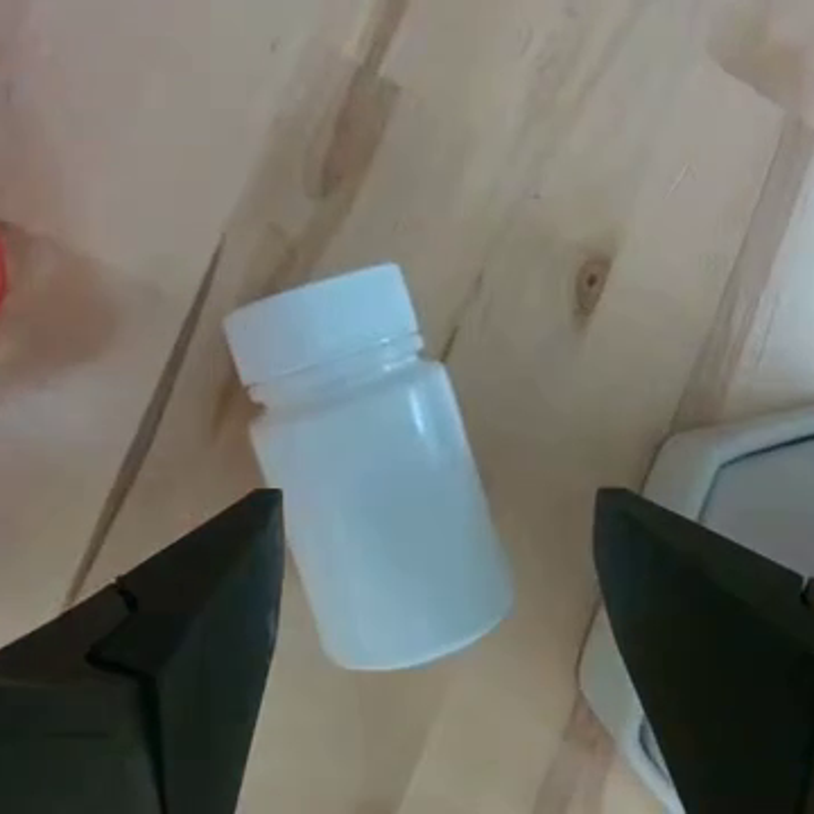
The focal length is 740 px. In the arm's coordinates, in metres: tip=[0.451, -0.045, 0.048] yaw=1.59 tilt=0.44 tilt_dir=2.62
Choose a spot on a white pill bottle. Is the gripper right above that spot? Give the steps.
White pill bottle: at (371, 532)
Where the gripper would land: (417, 509)
Error right in the image ≈ -0.008 m
Error up in the image ≈ -0.004 m
Image right, in the arm's axes = (cos(yaw), sin(yaw)) = (cos(1.59), sin(1.59)) = (-0.019, 1.000)
Image up, in the arm's axes = (-sin(yaw), cos(yaw)) = (-1.000, -0.019)
Move = error right · image right + error up · image up = -0.008 · (-0.019, 1.000) + (-0.004) · (-1.000, -0.019) = (0.004, -0.008) m
New position = tip + move = (0.451, -0.045) + (0.004, -0.008) = (0.455, -0.053) m
Distance to move = √(0.004² + (-0.008)²) = 0.009 m
Lined up (within 0.02 m)? 0.009 < 0.02, so yes
